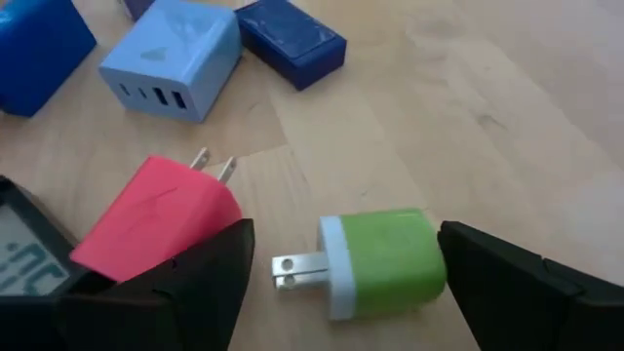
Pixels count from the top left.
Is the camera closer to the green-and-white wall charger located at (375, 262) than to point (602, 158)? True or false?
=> True.
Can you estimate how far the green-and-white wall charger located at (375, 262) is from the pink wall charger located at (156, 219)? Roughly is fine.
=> Roughly 3 inches.
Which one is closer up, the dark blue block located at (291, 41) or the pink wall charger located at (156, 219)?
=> The pink wall charger.
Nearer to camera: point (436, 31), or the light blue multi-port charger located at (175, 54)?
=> The light blue multi-port charger located at (175, 54).
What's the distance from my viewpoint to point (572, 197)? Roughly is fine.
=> Roughly 5 inches.
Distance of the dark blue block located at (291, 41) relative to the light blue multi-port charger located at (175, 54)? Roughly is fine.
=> Roughly 2 inches.
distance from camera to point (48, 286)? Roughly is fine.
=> Roughly 4 inches.
